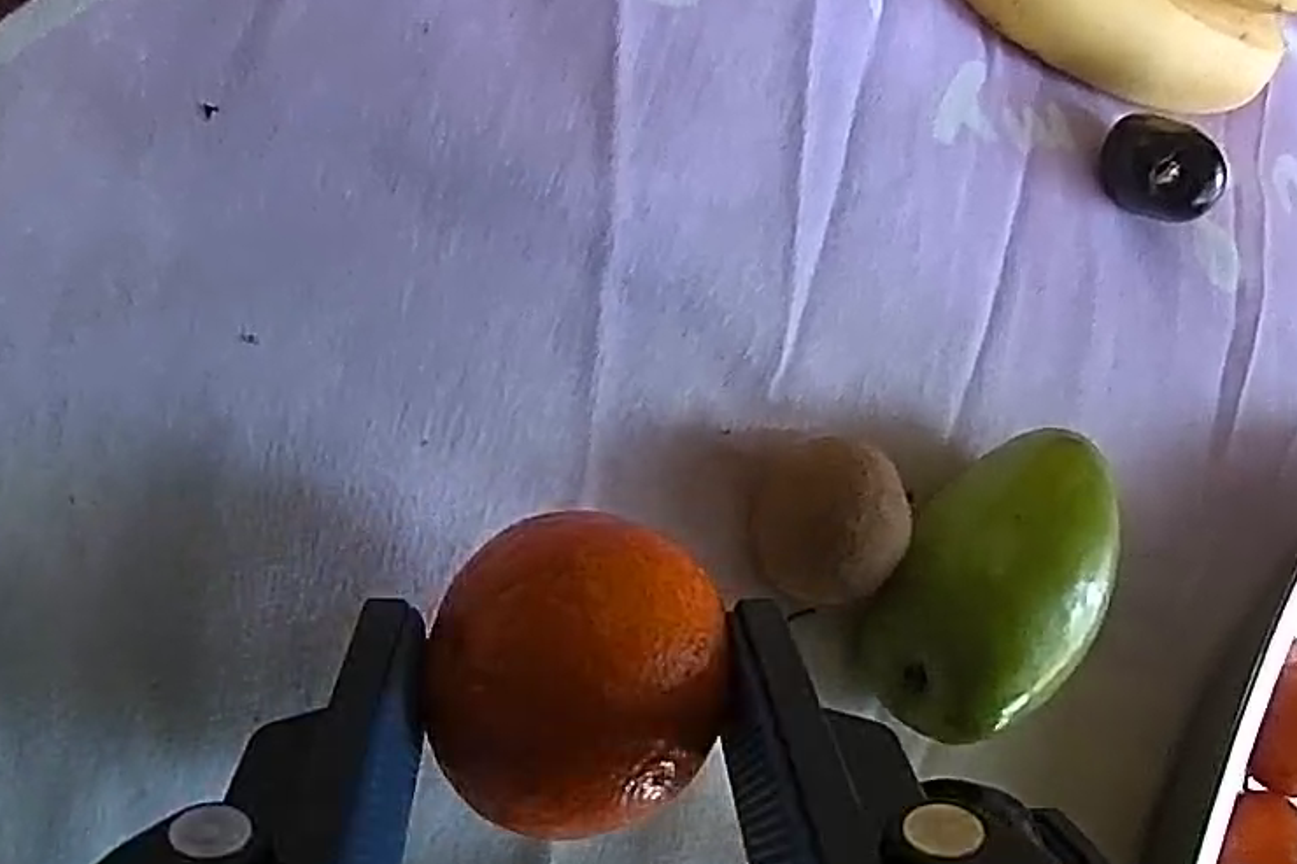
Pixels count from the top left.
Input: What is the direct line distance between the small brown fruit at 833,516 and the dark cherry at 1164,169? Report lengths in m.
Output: I'd say 0.114 meters.
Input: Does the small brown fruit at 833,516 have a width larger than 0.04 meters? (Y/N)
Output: N.
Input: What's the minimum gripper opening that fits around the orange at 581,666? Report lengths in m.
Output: The orange at 581,666: about 0.032 meters.
